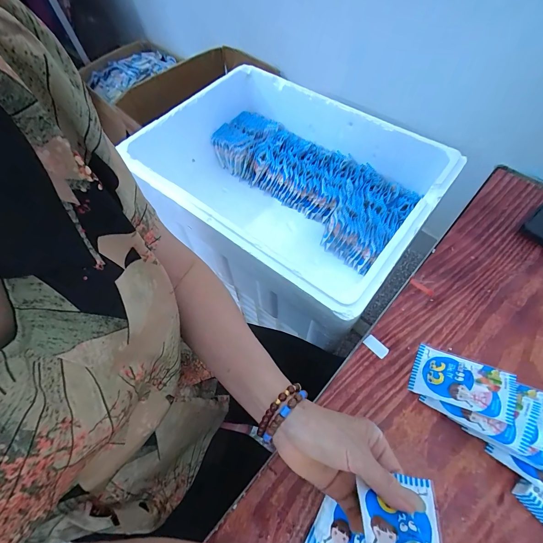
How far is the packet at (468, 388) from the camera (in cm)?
35.8
